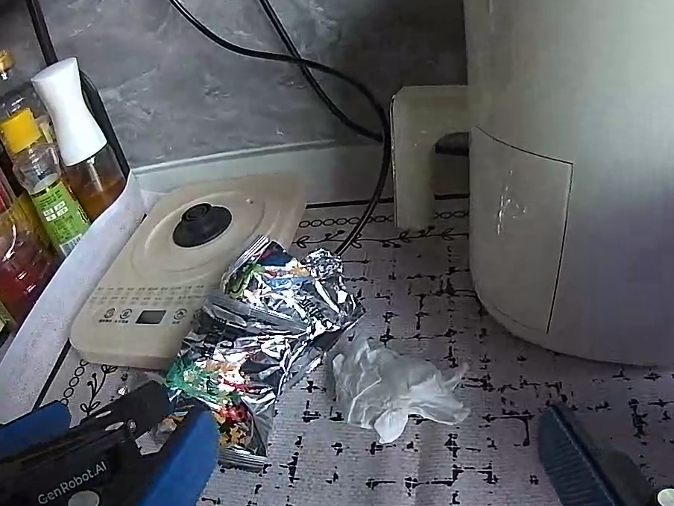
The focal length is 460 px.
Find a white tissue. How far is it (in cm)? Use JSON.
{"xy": [382, 384], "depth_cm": 24.8}
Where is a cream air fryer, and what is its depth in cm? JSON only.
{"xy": [643, 101], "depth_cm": 14.7}
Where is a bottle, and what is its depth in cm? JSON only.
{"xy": [96, 179], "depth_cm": 39.7}
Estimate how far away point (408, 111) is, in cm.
28.2
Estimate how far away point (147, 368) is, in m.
0.301
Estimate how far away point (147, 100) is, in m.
0.407
